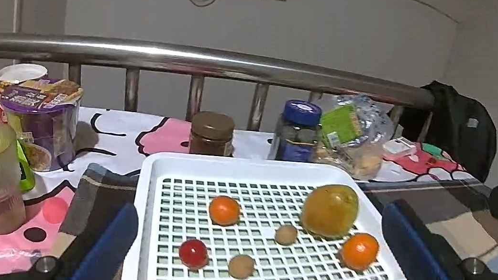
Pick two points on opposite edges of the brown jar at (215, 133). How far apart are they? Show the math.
Actual size ≈ 7.1 cm
Edges: (189, 131), (233, 135)
Size in the image = √((233 − 189)² + (135 − 131)²) = 44 px
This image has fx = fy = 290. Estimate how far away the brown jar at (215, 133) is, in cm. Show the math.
Distance = focal length × actual size / size in the image = 290 × 7.1 / 44 = 46.8 cm
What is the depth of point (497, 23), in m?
1.498
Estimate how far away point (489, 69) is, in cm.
158.3
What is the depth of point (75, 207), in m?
0.295
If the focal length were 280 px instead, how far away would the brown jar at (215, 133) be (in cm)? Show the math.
Distance = focal length × actual size / size in the image = 280 × 7.1 / 44 = 45.2 cm
